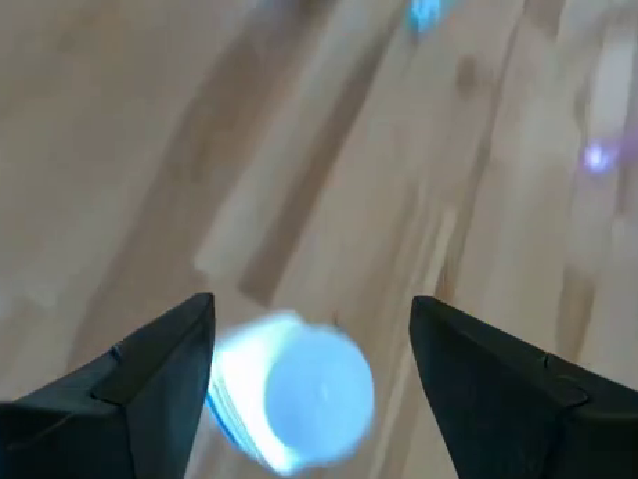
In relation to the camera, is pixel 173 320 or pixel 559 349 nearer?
pixel 173 320

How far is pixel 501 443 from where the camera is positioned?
0.246 ft

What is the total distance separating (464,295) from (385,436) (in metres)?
0.10

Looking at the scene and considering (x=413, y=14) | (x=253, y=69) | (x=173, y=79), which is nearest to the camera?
(x=173, y=79)

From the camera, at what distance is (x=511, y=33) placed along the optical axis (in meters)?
0.37

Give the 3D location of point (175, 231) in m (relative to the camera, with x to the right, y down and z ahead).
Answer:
(-0.070, -0.004, 0.214)

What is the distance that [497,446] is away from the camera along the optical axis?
0.249ft

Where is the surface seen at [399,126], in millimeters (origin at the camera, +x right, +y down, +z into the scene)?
(51, -72, 293)

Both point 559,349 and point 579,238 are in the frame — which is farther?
point 579,238

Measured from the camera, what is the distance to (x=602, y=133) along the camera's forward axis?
0.39 meters

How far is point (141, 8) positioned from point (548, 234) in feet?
0.98

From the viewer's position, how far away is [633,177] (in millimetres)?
387

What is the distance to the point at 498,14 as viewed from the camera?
370 mm

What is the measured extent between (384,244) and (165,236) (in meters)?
0.12

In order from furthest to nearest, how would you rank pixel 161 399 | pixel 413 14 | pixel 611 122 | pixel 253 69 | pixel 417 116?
pixel 611 122 → pixel 413 14 → pixel 417 116 → pixel 253 69 → pixel 161 399

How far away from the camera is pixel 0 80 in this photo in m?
0.20

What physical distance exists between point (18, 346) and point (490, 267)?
0.26 metres

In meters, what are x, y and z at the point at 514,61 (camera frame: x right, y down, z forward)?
(0.151, -0.139, 0.361)

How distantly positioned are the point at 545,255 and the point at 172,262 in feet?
0.82

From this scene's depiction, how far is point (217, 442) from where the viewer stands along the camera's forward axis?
20.0cm

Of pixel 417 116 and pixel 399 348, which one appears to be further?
pixel 417 116

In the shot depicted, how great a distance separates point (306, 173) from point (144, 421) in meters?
0.20

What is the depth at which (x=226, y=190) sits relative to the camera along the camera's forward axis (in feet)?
0.76
